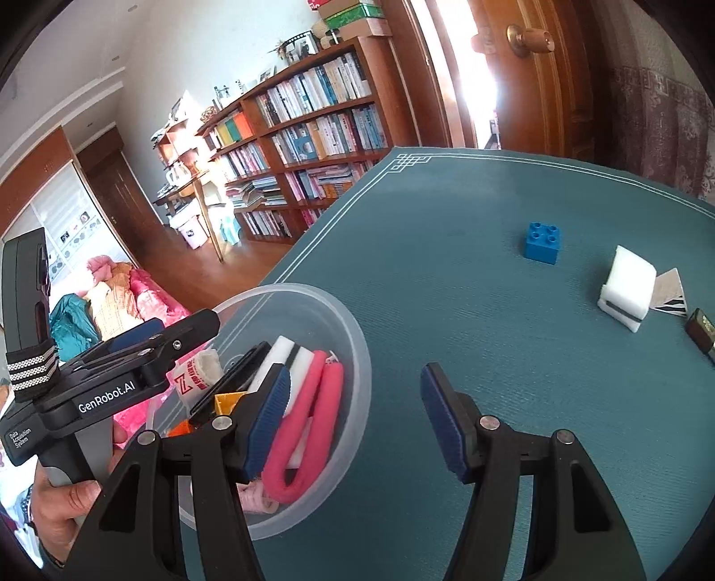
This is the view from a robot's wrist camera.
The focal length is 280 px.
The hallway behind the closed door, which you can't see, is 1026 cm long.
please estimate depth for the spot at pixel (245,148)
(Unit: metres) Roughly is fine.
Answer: I'd say 1.5m.
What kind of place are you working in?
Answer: A room in a home
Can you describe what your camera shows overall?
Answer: Your gripper is over a dark green surface, with a few small objects scattered towards the far right and a hand holding part of the device at the left. A translucent round container full of assorted items sits nearby. Behind it are a wooden bookcase full of books, a wooden door and a pile of colourful fabric.
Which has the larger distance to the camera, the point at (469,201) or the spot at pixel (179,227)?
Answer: The spot at pixel (179,227), by depth.
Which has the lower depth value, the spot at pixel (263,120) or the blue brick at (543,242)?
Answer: Looks like the blue brick at (543,242).
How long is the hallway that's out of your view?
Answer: 1026 cm
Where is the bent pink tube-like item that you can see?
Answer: It is in the translucent round container.
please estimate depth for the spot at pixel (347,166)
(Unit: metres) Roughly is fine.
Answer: I'd say 1.2m.
